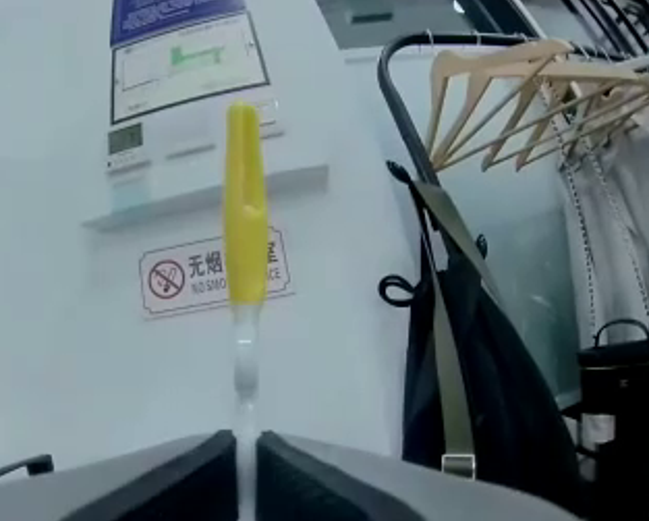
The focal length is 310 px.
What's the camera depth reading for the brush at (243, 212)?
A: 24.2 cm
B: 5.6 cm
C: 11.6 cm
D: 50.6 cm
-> C: 11.6 cm
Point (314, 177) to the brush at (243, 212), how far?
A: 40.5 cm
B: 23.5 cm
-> A: 40.5 cm
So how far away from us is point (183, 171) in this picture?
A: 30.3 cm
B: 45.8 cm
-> B: 45.8 cm
